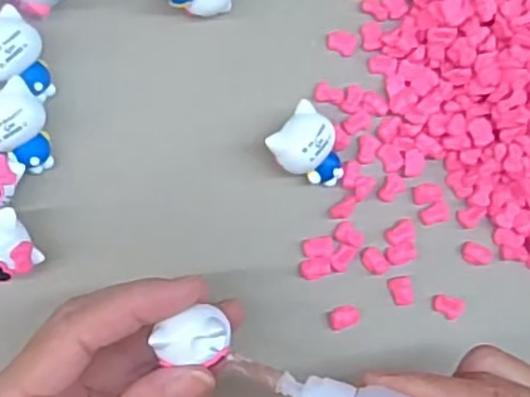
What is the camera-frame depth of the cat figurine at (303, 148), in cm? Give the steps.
Edge pixels: (282, 125), (340, 180)
Real size across the line of sight ~ 3.2 cm
Size in pixels = sqrt((340 - 282)**2 + (180 - 125)**2) = 80 px
Focal length ~ 720 px
Depth = focal length * real size / size in pixels = 720 * 3.2 / 80 = 28.8 cm
